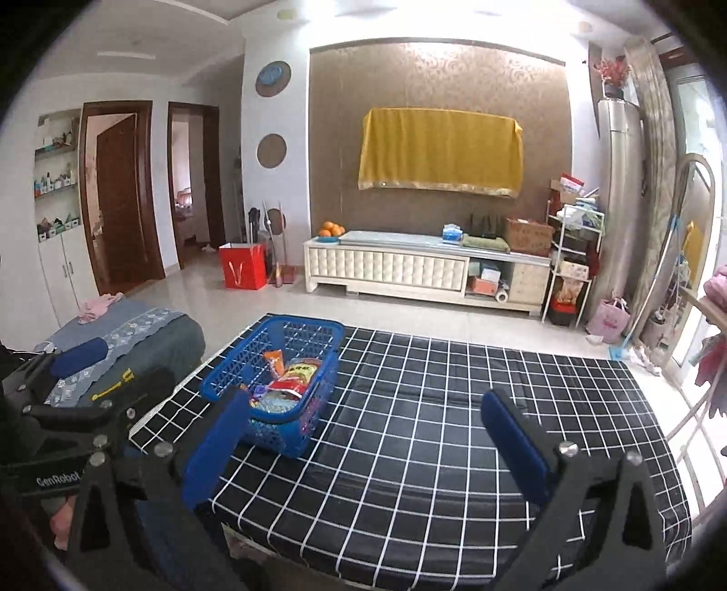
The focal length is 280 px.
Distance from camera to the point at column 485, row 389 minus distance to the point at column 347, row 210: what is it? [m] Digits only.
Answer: -1.59
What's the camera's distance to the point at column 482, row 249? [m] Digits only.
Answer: 1.66
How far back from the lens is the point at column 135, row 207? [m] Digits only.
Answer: 2.18
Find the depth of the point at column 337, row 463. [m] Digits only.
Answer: 0.39
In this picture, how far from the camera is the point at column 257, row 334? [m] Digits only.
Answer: 0.52
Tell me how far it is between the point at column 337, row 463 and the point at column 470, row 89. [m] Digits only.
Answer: 2.29
